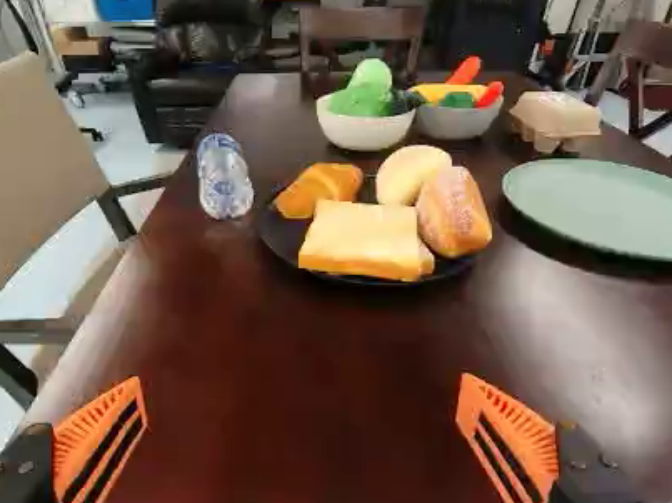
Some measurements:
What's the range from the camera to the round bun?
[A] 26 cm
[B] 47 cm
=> B
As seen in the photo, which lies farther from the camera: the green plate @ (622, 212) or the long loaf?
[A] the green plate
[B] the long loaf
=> A
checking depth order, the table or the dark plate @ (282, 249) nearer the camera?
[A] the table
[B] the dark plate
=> A
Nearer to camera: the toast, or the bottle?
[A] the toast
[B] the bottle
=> A
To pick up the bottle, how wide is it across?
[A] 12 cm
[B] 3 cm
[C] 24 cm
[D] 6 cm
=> D
